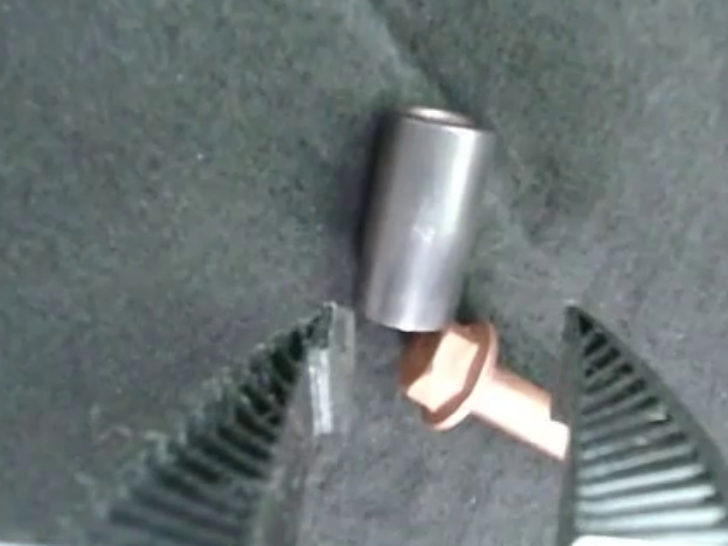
farther from lens, point (217, 429) or the copper bolt seen at (478, 393)	the copper bolt seen at (478, 393)
depth to point (364, 268)	14.8 cm
the grey metal sleeve seen at (427, 220) camera distance	13.8 cm
point (618, 64) range from camera	14.1 cm
point (128, 49) z distance from camera	14.0 cm
point (578, 266) camera depth	15.4 cm
